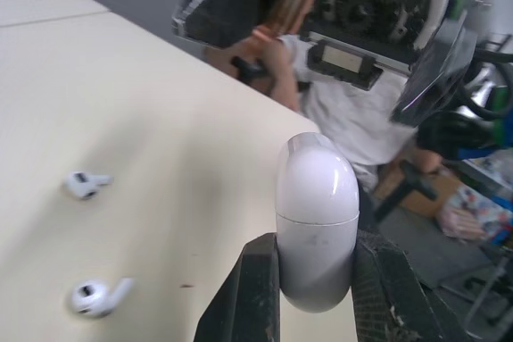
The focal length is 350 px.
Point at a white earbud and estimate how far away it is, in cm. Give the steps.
Position in the image: (92, 299)
Opposite edges: (70, 299), (124, 296)
Size in the image = √((124 - 70)² + (299 - 296)²) = 54 px
Physical size ≈ 2.5 cm
Distance from the camera = focal length · physical size / size in the image = 350 · 2.5 / 54 = 16.2 cm
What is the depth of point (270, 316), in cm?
6.4
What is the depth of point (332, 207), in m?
0.079
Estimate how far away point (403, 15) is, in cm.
14.3
